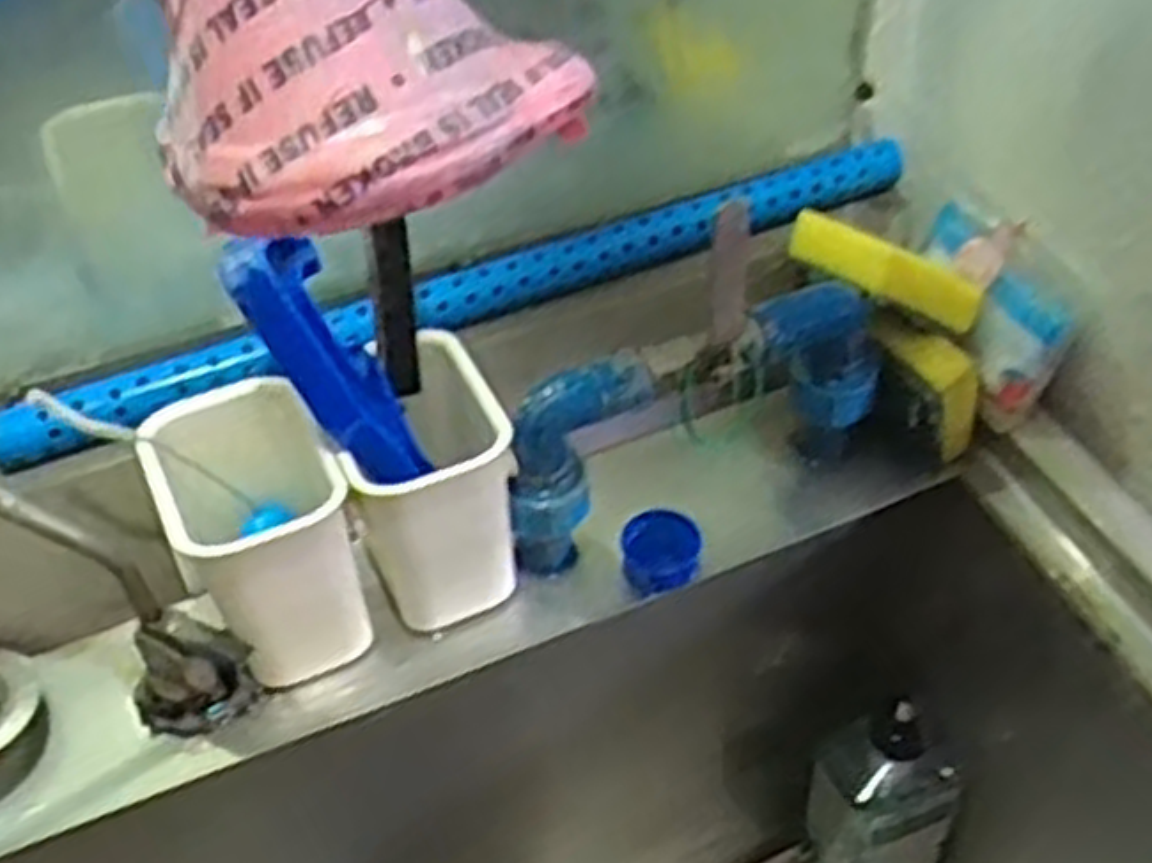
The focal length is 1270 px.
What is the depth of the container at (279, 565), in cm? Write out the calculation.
Opposite edges: (213, 390), (317, 679)
Real size: about 13.5 cm
Apparent size = sqrt((317 - 213)^2 + (679 - 390)^2) = 307 px
Distance from the camera = focal length * real size / apparent size = 1270 * 13.5 / 307 = 55.8 cm
